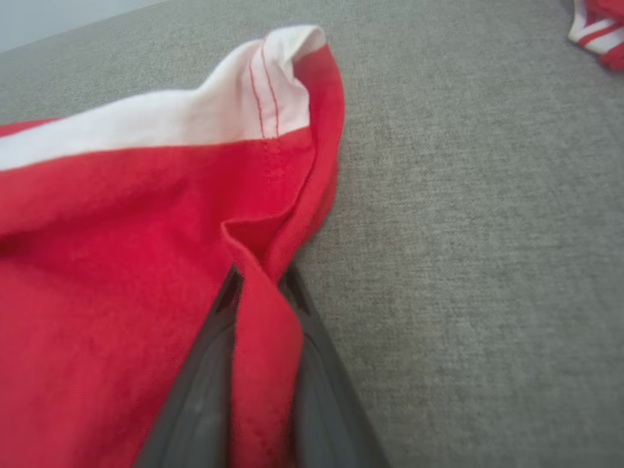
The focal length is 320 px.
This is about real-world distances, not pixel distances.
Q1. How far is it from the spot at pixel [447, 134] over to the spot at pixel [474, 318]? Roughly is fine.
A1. Roughly 0.07m.

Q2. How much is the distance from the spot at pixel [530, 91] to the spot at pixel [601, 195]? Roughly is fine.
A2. Roughly 0.05m.

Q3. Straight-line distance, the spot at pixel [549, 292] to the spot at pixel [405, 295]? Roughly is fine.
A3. Roughly 0.04m.

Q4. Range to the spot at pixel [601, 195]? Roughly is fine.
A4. Roughly 0.10m.

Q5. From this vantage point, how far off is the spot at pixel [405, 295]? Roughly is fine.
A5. Roughly 0.09m.

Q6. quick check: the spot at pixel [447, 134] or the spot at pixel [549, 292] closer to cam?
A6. The spot at pixel [549, 292].

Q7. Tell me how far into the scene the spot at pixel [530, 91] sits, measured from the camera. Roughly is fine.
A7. Roughly 0.13m.

